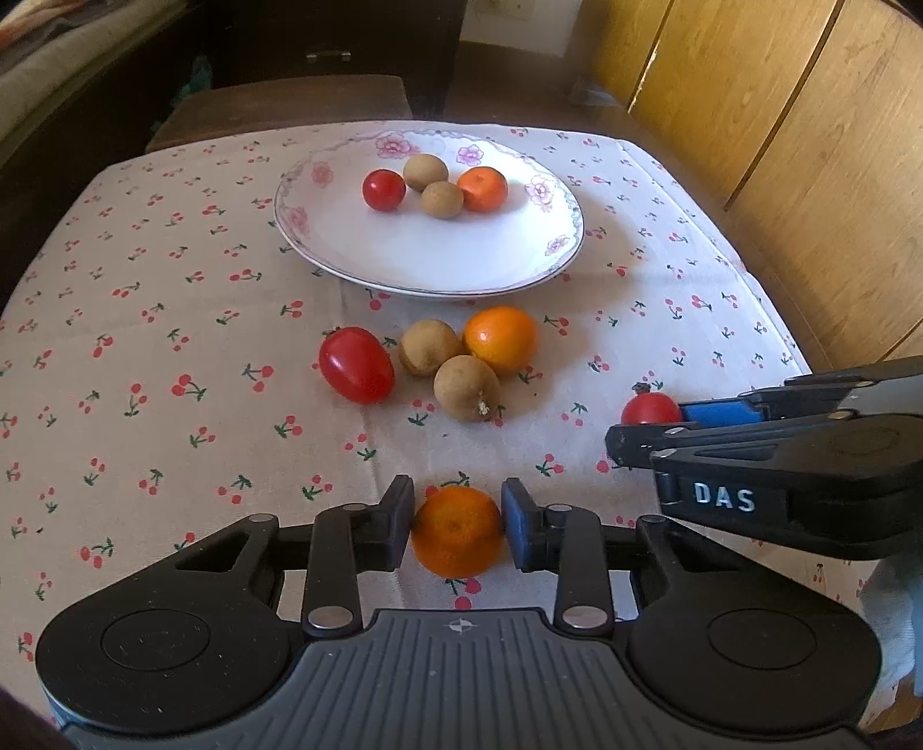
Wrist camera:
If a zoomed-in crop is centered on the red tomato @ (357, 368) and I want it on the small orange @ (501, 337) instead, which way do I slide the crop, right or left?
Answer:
right
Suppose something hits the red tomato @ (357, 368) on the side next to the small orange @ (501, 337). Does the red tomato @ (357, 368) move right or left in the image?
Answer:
left
